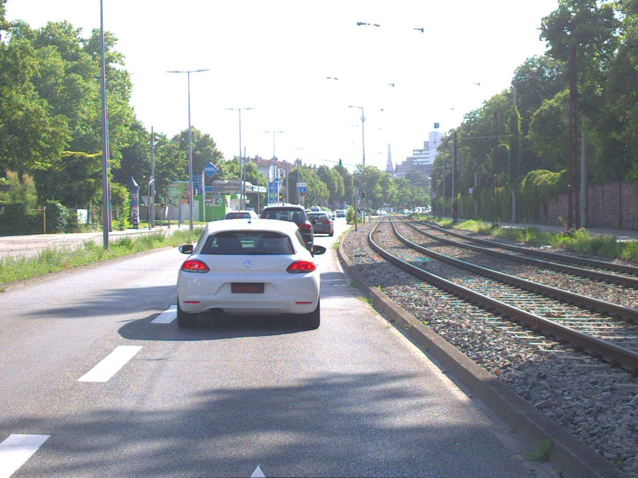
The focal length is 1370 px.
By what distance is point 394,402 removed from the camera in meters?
10.2

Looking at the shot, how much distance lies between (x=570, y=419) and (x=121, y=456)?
292 centimetres

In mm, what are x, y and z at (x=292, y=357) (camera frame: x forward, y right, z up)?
(13213, -262, -1137)

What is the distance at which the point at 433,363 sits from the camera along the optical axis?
41.2 feet

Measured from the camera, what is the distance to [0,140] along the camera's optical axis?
72.4 m

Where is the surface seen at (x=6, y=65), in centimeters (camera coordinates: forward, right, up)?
(7706, -1767, 974)

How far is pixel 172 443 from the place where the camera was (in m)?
8.46

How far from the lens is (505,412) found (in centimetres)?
970

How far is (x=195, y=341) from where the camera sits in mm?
14676

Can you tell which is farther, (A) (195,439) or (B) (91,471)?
(A) (195,439)

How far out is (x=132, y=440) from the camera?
28.1 ft

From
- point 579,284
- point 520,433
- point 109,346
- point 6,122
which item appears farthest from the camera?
point 6,122

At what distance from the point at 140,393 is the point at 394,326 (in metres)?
6.25

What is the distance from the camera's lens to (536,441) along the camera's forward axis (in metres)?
8.54

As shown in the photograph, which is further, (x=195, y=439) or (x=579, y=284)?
(x=579, y=284)

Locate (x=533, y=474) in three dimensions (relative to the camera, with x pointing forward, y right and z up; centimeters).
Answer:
(751, 118, -128)

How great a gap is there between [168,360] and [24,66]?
221ft

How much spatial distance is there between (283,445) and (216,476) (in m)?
1.03

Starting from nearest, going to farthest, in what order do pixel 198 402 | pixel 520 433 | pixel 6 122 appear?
1. pixel 520 433
2. pixel 198 402
3. pixel 6 122

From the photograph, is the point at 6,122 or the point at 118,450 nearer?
the point at 118,450

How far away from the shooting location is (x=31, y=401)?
10.1 metres

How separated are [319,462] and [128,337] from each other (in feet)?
24.2

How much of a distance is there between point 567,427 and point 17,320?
1055 centimetres
